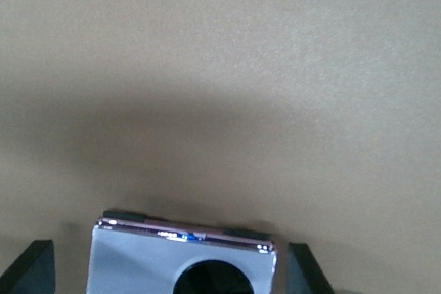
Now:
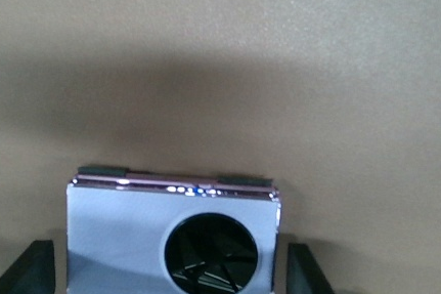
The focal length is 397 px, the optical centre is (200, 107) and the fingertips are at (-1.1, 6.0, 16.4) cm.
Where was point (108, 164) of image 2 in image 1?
[128, 209]
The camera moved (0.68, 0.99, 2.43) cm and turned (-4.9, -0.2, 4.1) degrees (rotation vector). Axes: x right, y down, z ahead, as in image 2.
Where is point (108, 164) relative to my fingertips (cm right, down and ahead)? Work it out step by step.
Same point in image 1: (128, 209)
Lens distortion: small
Corrected for the turn = (128, 209) rotated by (4.9, 0.2, -4.1) degrees = (137, 178)
Parallax in x = 137 - 108 = 29 px
Pixels from centre = 137 - 200 = -63 px
Depth = (focal length × move right - pixels from centre × move ahead) / parallax = (397 × 0.68 - (-63) × 2.43) / 29 = (269.96 - (-153.09)) / 29 = 423.05 / 29 = 14.6 cm
Right of the camera = (x - centre x) × depth / focal length = (108 - 200) × 14.6 / 397 = -3.4 cm
Down from the camera = (y - centre y) × depth / focal length = (164 - 107) × 14.6 / 397 = 2.1 cm
Offset = (right, down, depth) - fingertips = (-3.4, 2.1, 14.6) - (-1.1, 6.0, 16.4) = (-2.3, -3.9, -1.8) cm
Is that point where the fingertips would close? no
